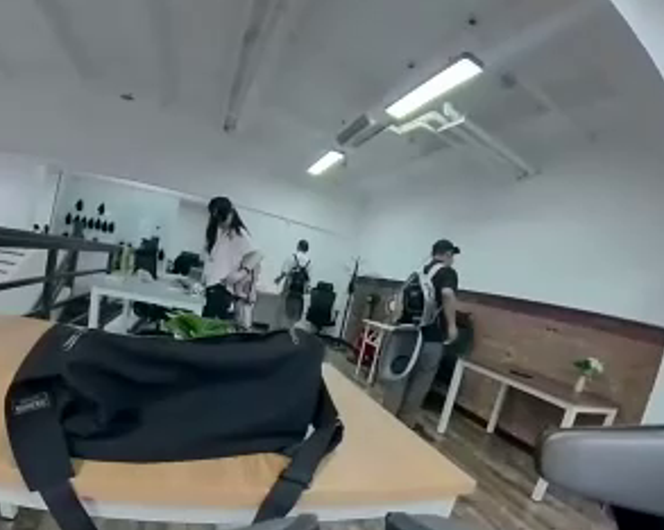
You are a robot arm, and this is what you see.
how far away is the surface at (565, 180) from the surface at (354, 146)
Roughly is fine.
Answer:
8 ft
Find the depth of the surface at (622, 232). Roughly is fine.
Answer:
8 ft
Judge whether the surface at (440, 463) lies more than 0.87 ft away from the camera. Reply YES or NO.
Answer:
YES
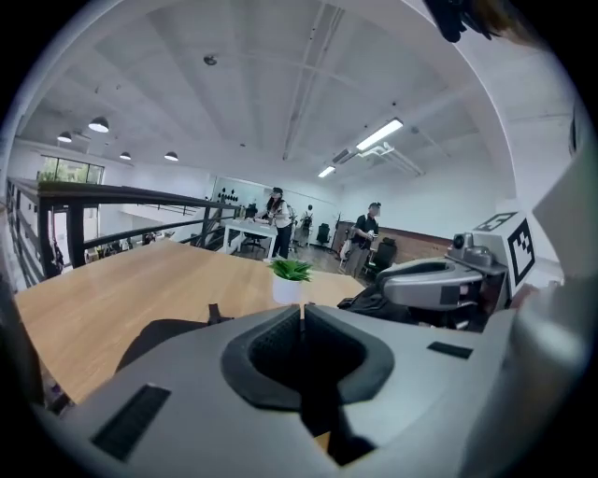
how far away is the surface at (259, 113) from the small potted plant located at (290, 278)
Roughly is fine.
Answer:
14 ft
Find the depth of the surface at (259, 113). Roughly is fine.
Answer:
9 ft
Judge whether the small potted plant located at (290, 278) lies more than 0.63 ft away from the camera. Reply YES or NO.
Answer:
YES
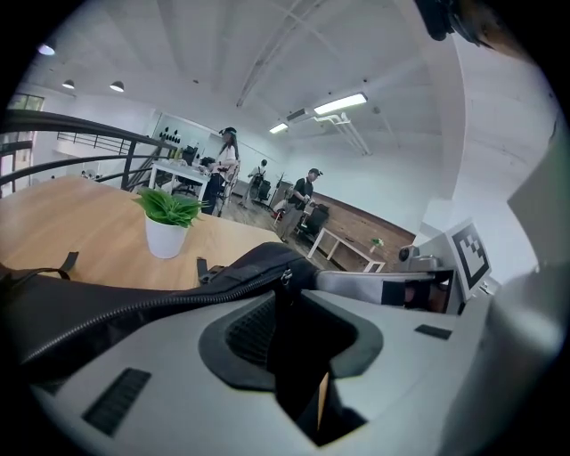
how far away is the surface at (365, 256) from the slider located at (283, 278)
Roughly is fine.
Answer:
7 ft
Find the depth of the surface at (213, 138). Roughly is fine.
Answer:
14 ft
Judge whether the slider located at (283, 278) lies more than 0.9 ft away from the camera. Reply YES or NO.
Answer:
NO
